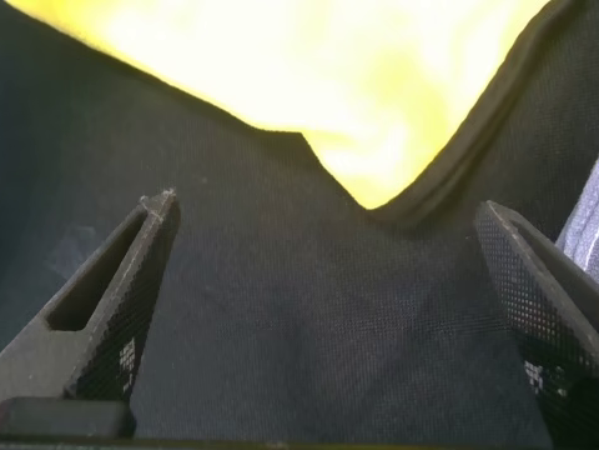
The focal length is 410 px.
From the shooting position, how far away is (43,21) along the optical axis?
0.847ft

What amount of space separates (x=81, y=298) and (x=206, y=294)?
146mm

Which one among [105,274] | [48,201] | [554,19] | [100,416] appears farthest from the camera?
[48,201]

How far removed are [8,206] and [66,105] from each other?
7.5 centimetres

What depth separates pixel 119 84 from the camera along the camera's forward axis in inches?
9.69

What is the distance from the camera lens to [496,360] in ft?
0.67

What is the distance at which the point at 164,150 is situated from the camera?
23.8 cm

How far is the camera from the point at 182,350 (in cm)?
23.0

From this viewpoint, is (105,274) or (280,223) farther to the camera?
(280,223)

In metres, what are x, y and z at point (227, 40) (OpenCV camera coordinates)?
(-0.039, -0.100, 0.220)

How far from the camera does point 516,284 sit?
0.337ft

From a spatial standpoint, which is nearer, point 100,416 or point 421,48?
point 100,416

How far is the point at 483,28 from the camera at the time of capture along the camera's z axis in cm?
20.0

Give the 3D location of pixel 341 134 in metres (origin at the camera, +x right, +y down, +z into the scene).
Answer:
(0.021, -0.046, 0.209)

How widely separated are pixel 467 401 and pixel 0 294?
283 millimetres

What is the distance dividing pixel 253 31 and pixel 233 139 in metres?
0.06

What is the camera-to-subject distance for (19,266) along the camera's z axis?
25.1 centimetres

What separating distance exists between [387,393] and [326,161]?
0.408 feet

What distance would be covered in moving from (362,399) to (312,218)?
9.9cm

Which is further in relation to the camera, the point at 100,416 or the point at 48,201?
the point at 48,201

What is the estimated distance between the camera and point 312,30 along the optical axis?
0.692ft

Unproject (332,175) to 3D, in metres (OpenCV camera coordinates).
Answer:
(0.017, -0.026, 0.213)

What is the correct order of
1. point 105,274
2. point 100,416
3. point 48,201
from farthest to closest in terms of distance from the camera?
point 48,201 > point 105,274 > point 100,416
